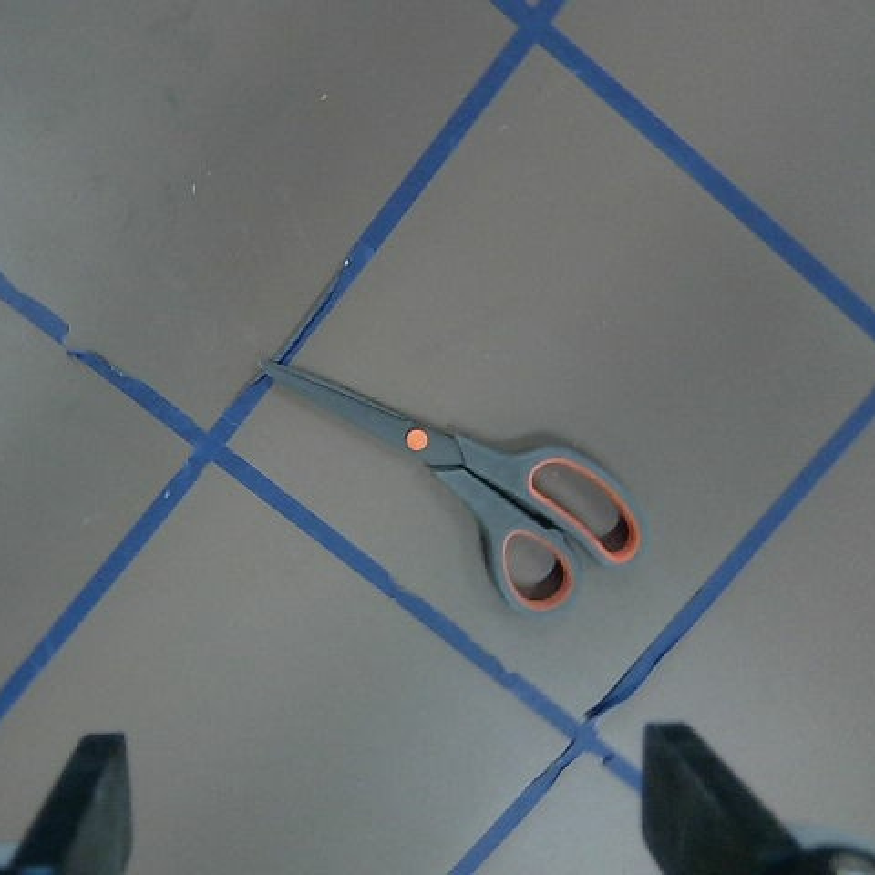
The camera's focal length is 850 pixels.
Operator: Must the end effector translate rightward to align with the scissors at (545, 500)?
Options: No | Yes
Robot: Yes
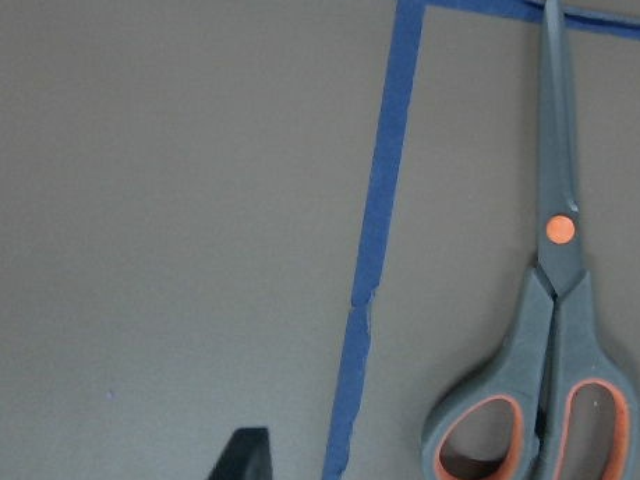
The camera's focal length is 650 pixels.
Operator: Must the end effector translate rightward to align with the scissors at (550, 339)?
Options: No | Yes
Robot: Yes
